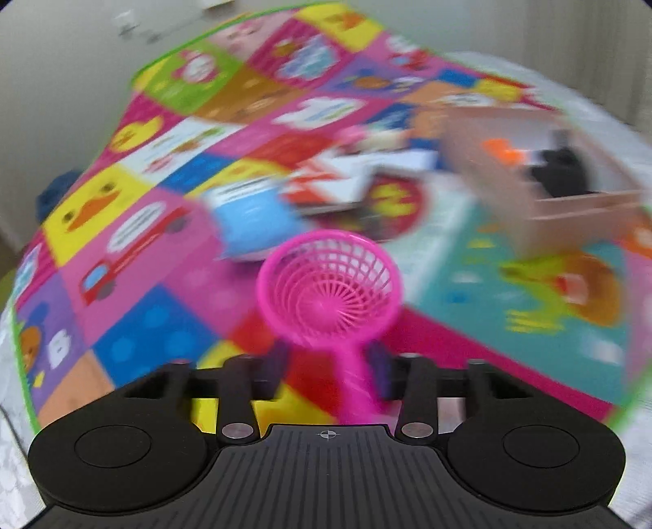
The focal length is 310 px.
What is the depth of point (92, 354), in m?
0.203
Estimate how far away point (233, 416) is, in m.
0.067
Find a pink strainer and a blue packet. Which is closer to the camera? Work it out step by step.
Pink strainer: at (331, 274), depth ≈ 14.9 cm
Blue packet: at (252, 213), depth ≈ 24.1 cm
Comparison: 14.9 < 24.1
Answer: pink strainer
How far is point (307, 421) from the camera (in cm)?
16.8
